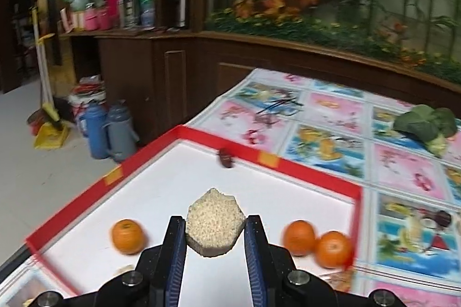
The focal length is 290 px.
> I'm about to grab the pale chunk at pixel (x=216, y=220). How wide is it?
About 0.9 inches, judging by the image.
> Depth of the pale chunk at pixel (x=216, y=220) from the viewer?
The camera is 4.6 inches from the pale chunk at pixel (x=216, y=220).
